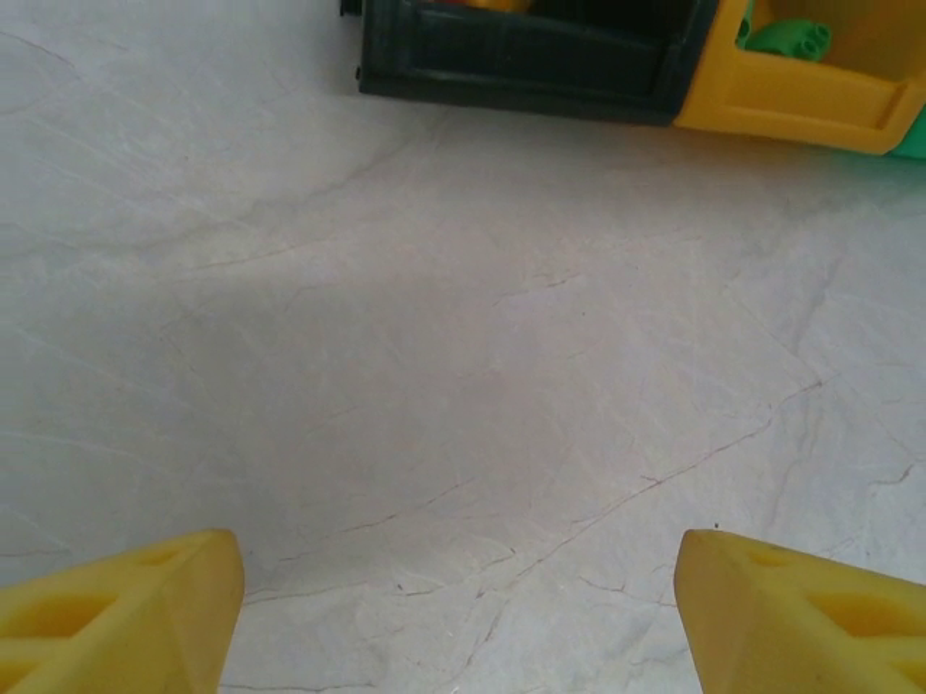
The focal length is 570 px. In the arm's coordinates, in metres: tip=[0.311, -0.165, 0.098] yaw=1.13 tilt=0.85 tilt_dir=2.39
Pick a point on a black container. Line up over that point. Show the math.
Black container: pixel (589, 58)
Going straight down, the gripper lands at: (366, 560)
Offset right in the image ≈ 0.059 m
Offset up in the image ≈ 0.161 m
Image right, in the arm's axes = (cos(yaw), sin(yaw)) = (cos(1.13), sin(1.13)) = (0.427, 0.904)
Image up, in the arm's axes = (-sin(yaw), cos(yaw)) = (-0.904, 0.427)
Move = offset right * image right + offset up * image up = 0.059 * (0.427, 0.904) + 0.161 * (-0.904, 0.427) = (-0.120, 0.122) m
Target = tip + move = (0.311, -0.165) + (-0.120, 0.122) = (0.191, -0.043) m
Length of the move = sqrt((-0.120)^2 + 0.122^2) = 0.171 m
Lined up before the move (within 0.02 m)? 0.171 >= 0.02, so no
